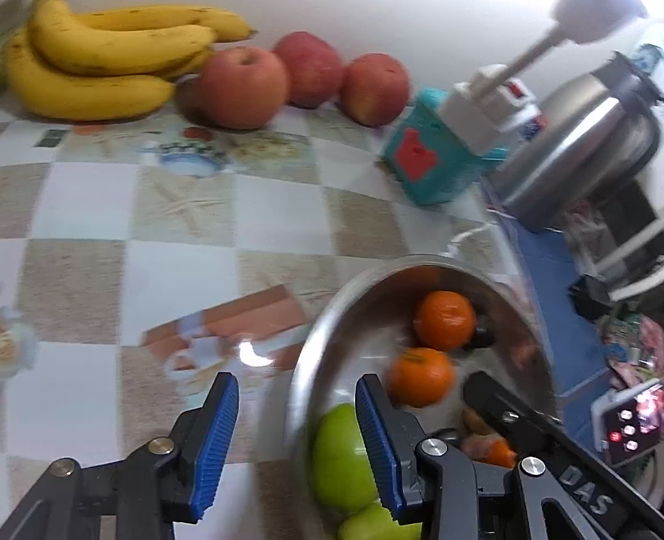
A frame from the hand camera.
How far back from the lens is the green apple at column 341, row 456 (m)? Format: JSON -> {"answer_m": 0.141}
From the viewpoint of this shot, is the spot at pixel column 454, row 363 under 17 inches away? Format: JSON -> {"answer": true}
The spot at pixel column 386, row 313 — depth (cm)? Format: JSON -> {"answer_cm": 21.7}
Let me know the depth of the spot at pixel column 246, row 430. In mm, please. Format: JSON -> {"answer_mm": 155}
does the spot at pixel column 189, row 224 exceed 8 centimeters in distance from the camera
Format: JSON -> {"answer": true}
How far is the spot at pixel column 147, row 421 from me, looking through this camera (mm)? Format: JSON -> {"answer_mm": 136}
